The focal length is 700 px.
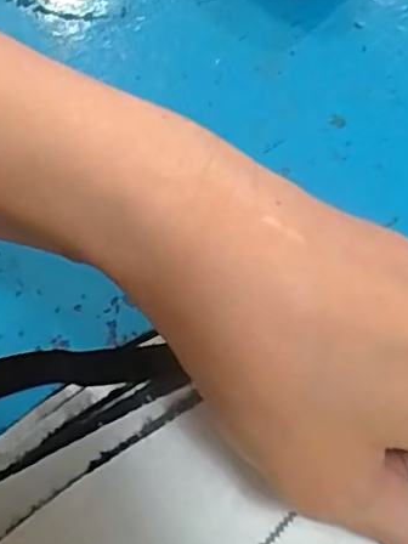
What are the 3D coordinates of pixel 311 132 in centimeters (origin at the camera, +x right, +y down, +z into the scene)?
(4.5, -5.8, 28.8)

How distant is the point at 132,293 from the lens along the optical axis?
0.487 feet

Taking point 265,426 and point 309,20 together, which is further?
point 309,20

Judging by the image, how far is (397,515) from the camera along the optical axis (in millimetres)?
177

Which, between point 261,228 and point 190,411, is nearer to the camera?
point 261,228

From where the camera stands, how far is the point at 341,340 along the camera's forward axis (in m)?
0.147

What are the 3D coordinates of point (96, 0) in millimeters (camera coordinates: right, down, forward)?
(-49, -124, 312)

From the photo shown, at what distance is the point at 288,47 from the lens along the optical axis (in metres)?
0.302

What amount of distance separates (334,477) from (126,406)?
2.88 inches

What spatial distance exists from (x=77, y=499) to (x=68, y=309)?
78mm

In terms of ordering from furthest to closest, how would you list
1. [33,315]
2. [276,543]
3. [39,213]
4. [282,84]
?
[282,84]
[33,315]
[276,543]
[39,213]

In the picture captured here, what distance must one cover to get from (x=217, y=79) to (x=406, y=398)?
19.0 cm

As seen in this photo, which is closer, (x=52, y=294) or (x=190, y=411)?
(x=190, y=411)

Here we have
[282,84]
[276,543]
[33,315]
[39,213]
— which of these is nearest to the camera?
[39,213]

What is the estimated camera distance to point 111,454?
0.663 feet

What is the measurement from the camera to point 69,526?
0.645ft

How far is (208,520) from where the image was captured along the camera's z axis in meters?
0.198

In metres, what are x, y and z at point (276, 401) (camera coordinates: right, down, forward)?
(0.015, 0.027, 0.148)

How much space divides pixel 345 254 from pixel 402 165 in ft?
0.469

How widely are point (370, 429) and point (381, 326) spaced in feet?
0.075

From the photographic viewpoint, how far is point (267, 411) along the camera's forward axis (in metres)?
0.149

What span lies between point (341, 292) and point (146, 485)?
0.088m

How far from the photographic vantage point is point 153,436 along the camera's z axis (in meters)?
0.204
